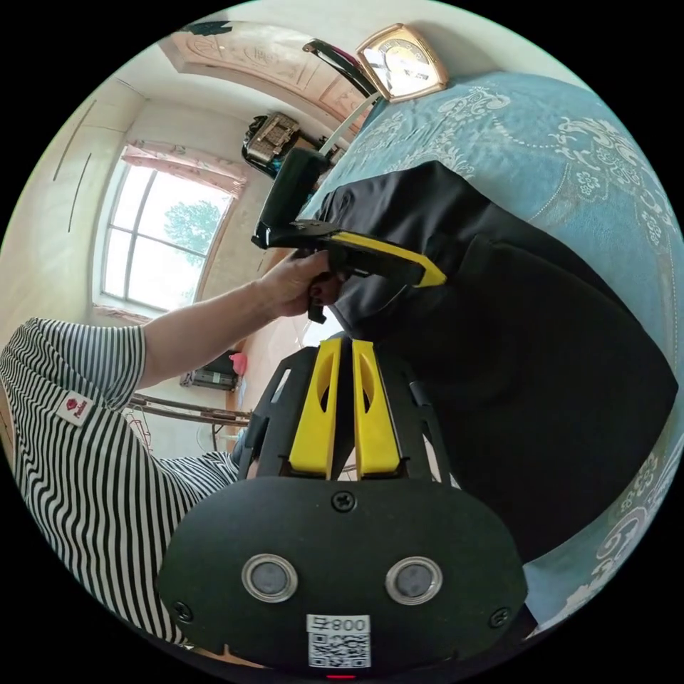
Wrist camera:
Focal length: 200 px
Where along the depth axis is the spot at pixel 231,224, counting from the camera? Approximately 2699 mm
The spot at pixel 469,239 closer than 520 mm to the lens? Reply YES or NO. YES
Give me the depth of the spot at pixel 213,240. Approximately 2738 mm
What's the depth to the spot at pixel 256,199? Approximately 2581 mm
What's the depth to the spot at pixel 476,300? Approximately 225 mm
How far away from the viewer does the spot at pixel 421,354 sit? Approximately 272 mm
